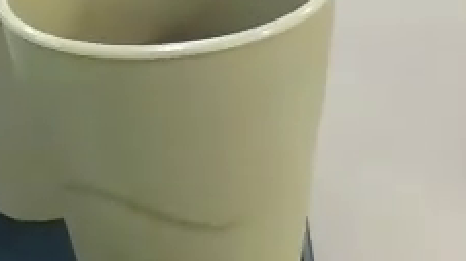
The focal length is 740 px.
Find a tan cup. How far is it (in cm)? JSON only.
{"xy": [200, 126], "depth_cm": 16.3}
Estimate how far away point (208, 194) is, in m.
0.18
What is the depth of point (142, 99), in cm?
15.7
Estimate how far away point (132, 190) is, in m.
0.18
